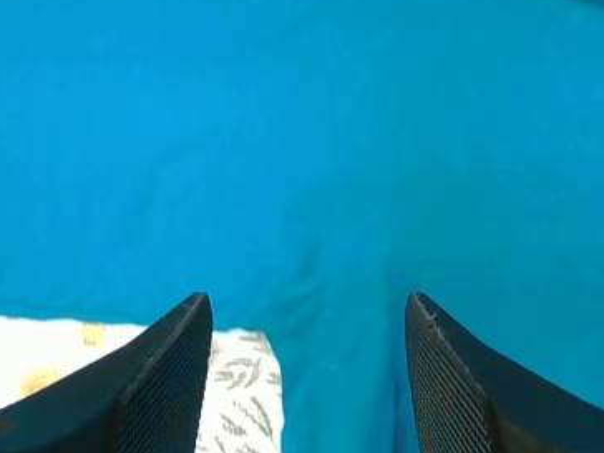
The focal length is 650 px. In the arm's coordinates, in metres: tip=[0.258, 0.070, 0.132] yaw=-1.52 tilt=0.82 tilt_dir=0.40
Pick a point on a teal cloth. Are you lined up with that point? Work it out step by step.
Teal cloth: pixel (309, 73)
Where the gripper would land if lowered vertically: (414, 239)
Offset right in the picture ≈ -0.044 m
Offset up in the picture ≈ 0.066 m
Picture right, in the arm's axes = (cos(yaw), sin(yaw)) = (cos(-1.52), sin(-1.52)) = (0.051, -0.999)
Picture up, in the arm's axes = (-sin(yaw), cos(yaw)) = (0.999, 0.051)
Move = offset right × picture right + offset up × picture up = -0.044 × (0.051, -0.999) + 0.066 × (0.999, 0.051) = (0.064, 0.047) m
Goal = tip + move = (0.258, 0.070) + (0.064, 0.047) = (0.322, 0.117) m
Distance to move = √(0.064² + 0.047²) = 0.079 m
Lined up (within 0.02 m)? 0.079 ≥ 0.02, so no
